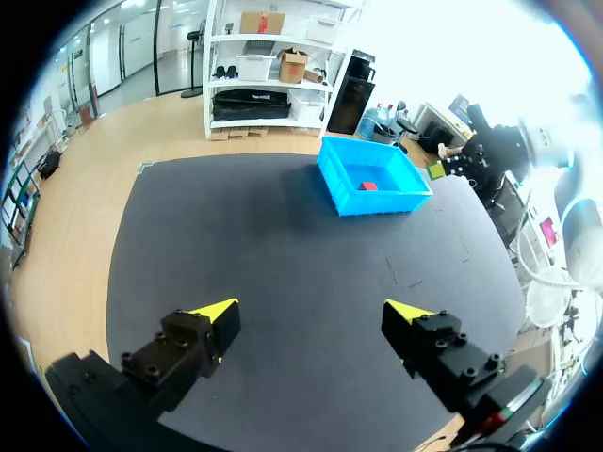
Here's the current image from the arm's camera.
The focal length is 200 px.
Does the spot at pixel 199,205 lie farther from the camera than the spot at pixel 171,120?

nope

Check which of the spot at pixel 261,109 and the spot at pixel 406,237 is farther from the camera. Tell me briefly.

The spot at pixel 261,109 lies farther out.

Which one is less deep in the scene, the spot at pixel 421,372 or the spot at pixel 395,292? Tell me briefly.

The spot at pixel 421,372 is in front.

Looking at this photo, what's the depth of the spot at pixel 259,264, in meters? Tell me briefly.

Roughly 0.286 metres.

The spot at pixel 259,264 is how far from the spot at pixel 261,109, in meters? Tell me briefly.

1.672 metres or so.

In three-dimensional space, how far apart are the spot at pixel 395,292 and the spot at pixel 406,237, in meters? Tell me briefly.

Approximately 0.130 metres.

